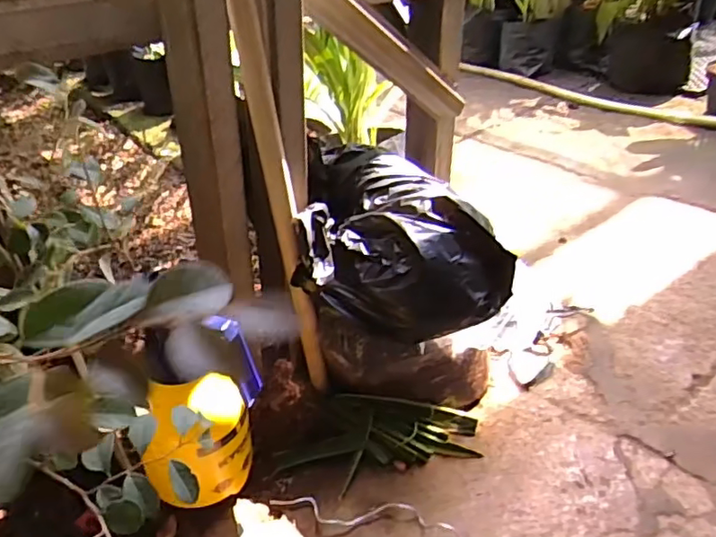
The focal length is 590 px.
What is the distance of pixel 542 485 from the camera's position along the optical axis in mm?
726

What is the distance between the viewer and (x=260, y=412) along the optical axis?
81.4 centimetres

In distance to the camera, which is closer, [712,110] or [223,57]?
[223,57]

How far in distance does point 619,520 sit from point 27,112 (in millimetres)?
2037

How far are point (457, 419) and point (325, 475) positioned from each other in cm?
18.7

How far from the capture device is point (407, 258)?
0.674m

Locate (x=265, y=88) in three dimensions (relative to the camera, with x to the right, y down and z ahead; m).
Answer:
(-0.090, -0.175, 0.578)

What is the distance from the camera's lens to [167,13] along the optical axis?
0.535 metres

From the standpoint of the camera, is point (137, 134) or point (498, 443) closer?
point (498, 443)

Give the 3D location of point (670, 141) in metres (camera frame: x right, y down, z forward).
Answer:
(0.745, -0.303, 1.457)

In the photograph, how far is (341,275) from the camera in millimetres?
715

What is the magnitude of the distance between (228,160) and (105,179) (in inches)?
41.82

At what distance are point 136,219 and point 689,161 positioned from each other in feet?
4.114

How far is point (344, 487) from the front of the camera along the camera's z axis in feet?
2.419

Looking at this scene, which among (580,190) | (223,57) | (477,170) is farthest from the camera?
(477,170)

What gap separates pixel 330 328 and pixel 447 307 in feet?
0.565

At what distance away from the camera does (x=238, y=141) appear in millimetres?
597

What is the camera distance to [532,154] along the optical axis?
148.2 cm

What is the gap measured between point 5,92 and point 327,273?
2005 mm

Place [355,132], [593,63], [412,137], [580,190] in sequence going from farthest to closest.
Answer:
[593,63] → [580,190] → [355,132] → [412,137]

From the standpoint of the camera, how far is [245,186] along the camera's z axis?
0.650 m

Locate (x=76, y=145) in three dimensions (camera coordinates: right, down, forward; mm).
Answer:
(-811, -353, 1683)

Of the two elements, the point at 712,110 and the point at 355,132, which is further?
the point at 712,110
